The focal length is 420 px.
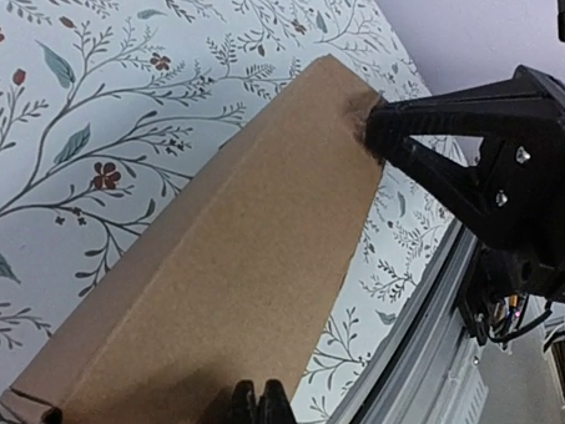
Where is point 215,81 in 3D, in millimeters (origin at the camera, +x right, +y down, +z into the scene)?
(-44, -85, 267)

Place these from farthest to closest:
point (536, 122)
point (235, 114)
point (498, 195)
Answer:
point (235, 114)
point (498, 195)
point (536, 122)

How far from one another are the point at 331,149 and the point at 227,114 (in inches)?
5.08

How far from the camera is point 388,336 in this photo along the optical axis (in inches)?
12.21

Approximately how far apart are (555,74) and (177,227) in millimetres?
622

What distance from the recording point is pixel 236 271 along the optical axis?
112 millimetres

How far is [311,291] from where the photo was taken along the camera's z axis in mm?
125

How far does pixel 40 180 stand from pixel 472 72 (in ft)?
2.00

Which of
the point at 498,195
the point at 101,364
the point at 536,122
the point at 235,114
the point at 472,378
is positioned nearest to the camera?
the point at 101,364

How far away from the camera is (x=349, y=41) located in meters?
0.44

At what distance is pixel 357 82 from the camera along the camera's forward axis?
185 millimetres

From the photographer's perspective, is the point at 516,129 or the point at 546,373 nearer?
the point at 516,129

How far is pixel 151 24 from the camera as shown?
243mm

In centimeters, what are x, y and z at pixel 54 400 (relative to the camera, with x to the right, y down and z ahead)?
(-4.7, 4.0, 7.4)

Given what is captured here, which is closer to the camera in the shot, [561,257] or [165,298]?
[165,298]

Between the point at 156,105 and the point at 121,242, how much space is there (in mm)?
84

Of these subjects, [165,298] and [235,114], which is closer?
[165,298]

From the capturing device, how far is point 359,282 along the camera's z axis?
1.002 ft

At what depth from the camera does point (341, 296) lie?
28.5 cm

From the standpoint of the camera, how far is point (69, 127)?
185mm

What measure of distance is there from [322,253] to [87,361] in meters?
0.08

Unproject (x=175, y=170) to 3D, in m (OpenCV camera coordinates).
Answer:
(-0.058, -0.022, 0.223)

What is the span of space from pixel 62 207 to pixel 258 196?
0.331ft
